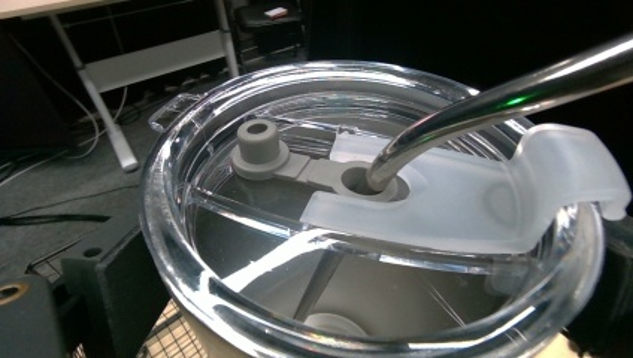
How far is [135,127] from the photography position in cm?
182.5

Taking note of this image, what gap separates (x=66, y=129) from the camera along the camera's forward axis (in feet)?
4.768

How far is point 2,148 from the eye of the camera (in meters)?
1.494

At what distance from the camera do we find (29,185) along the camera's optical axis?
1492 mm

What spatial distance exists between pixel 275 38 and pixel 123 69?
1.109 m

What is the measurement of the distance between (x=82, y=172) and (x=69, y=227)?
0.370m

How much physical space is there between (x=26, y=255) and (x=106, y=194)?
0.354m

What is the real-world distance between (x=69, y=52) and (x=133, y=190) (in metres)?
0.698

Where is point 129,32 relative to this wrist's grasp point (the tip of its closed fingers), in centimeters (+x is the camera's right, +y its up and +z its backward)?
(-99.2, 77.9, -156.9)

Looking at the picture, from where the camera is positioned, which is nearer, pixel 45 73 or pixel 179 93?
pixel 45 73

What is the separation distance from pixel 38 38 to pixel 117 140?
541mm

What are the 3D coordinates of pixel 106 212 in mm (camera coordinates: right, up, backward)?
(-885, -140, -1356)

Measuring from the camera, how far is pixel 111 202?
1.400 meters

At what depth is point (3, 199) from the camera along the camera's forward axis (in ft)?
4.690

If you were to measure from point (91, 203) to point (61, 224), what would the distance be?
0.437 ft

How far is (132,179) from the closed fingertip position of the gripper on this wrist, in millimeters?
1645

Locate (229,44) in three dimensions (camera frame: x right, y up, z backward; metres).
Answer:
(-0.518, 0.802, -1.911)

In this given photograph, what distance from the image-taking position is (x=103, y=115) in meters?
1.672

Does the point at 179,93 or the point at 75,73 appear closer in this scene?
the point at 75,73

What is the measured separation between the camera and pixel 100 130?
179.9cm

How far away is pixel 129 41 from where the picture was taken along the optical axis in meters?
1.701

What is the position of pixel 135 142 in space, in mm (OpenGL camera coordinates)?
(-972, 198, -1725)

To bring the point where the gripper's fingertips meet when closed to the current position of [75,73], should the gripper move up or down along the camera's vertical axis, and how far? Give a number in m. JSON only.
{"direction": "up", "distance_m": 0.537}
